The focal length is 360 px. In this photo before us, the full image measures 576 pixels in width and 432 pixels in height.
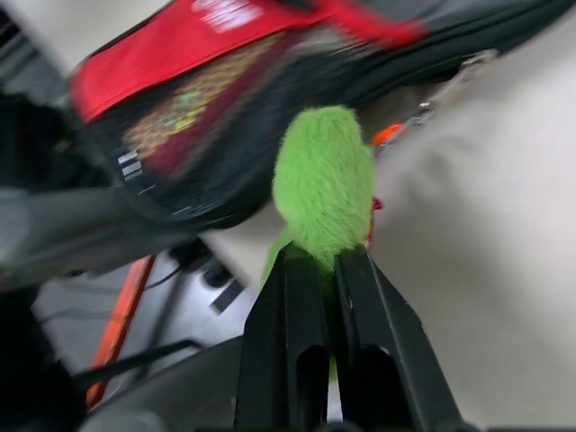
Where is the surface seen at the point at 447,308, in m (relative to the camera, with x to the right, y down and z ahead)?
(0.063, 0.036, 0.136)

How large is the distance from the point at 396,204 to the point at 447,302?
0.044 m

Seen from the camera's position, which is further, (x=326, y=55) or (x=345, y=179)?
(x=326, y=55)

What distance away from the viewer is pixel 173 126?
15.8 centimetres

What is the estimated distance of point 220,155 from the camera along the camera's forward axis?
14.8 centimetres

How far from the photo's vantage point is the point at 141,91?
6.58 inches

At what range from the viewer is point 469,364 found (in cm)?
13.0

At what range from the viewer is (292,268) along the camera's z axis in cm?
7.6

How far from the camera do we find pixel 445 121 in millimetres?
151

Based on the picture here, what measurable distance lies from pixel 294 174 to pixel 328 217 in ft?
0.047

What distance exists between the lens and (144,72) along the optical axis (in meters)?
0.168

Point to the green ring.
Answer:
(324, 180)

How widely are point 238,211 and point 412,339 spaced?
0.330ft

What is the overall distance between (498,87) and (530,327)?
0.098 metres

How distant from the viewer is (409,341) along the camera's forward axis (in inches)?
2.48

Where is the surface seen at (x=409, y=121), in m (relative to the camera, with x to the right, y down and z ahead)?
(0.054, -0.040, 0.150)

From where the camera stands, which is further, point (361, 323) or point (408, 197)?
point (408, 197)
